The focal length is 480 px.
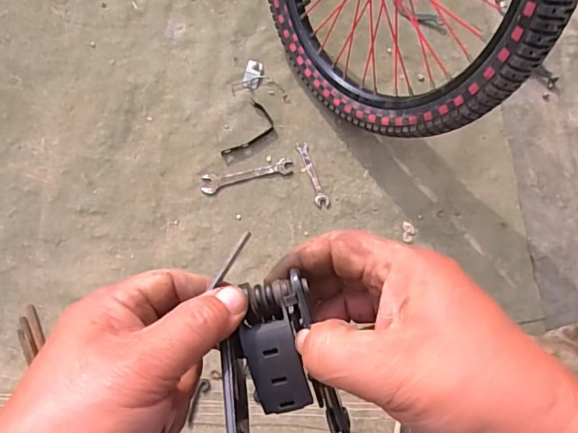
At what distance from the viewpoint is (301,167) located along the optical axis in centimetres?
78.4

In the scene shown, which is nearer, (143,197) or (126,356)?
(126,356)

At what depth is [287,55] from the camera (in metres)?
0.822

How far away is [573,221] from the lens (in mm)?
814

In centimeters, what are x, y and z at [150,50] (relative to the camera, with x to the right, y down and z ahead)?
(-23.9, -28.7, 81.1)

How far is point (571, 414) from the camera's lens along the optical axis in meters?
0.180

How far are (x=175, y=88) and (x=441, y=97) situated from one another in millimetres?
426

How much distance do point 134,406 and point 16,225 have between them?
62.3 centimetres

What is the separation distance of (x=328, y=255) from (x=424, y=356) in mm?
71

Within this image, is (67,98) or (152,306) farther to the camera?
(67,98)

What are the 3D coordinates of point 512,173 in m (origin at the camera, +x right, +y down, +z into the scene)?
(0.372, -0.072, 0.825)

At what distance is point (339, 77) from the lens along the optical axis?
2.519 feet

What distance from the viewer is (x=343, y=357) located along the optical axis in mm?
193

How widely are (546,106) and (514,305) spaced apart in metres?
0.374

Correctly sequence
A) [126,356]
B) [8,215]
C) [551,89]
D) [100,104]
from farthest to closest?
[551,89], [100,104], [8,215], [126,356]

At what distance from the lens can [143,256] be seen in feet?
2.359

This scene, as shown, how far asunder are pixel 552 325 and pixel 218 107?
627 mm

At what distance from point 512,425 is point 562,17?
1.508 feet

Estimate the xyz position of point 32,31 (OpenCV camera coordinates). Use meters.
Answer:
(-0.438, -0.316, 0.789)

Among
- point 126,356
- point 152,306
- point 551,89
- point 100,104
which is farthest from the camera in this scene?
point 551,89

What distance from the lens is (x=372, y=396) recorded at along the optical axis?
0.189 meters

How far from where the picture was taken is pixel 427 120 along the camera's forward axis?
652 mm

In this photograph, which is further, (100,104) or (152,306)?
(100,104)
